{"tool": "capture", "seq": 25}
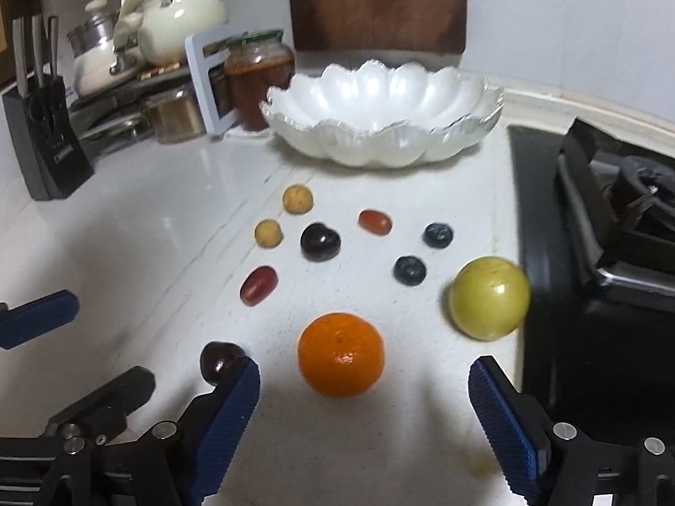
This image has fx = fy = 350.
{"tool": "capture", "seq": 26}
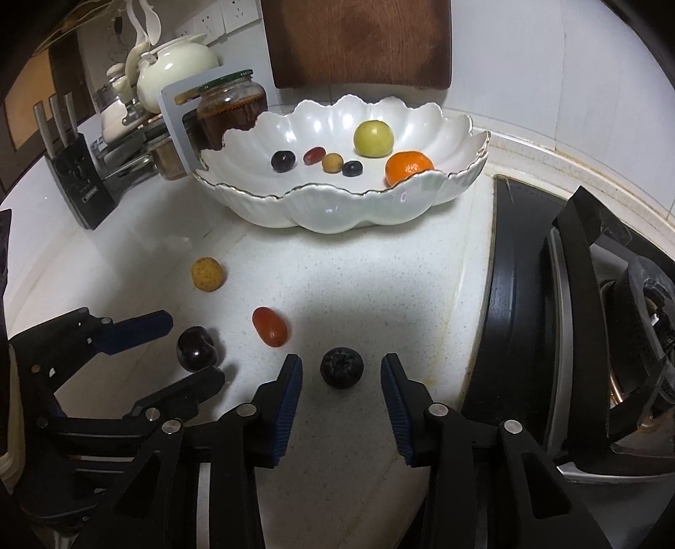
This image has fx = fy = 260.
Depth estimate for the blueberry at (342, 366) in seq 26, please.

The camera is 12.7 cm from the blueberry at (342, 366) in seq 26.

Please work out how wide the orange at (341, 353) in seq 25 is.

I'd estimate 4.4 cm.

